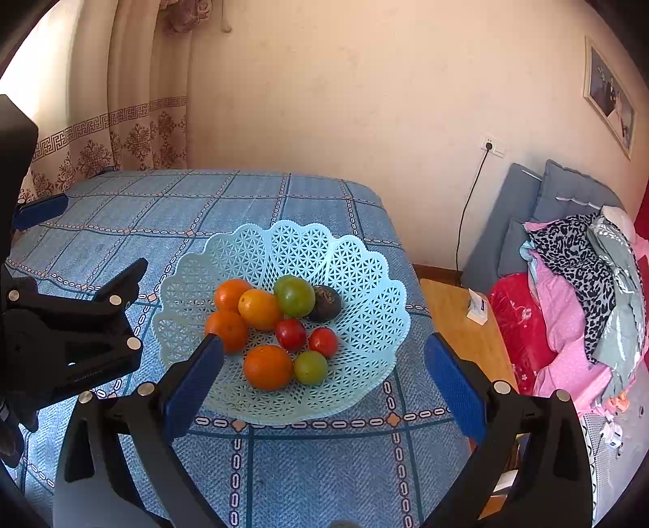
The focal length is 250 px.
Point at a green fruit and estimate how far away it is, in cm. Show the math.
Position in the image: (309, 365)
Edge pixels: (293, 367), (327, 367)
Size in the image = 327 − 293 = 34 px
Physical size ≈ 2.5 cm
Distance = focal length × physical size ÷ size in the image = 250 × 2.5 ÷ 34 = 18.4 cm
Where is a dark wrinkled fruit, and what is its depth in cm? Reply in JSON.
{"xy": [327, 307], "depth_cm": 23.0}
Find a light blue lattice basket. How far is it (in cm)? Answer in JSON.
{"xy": [372, 323], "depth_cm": 21.9}
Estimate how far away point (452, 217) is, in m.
1.262
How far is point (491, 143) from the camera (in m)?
0.963
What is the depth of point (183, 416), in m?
0.061
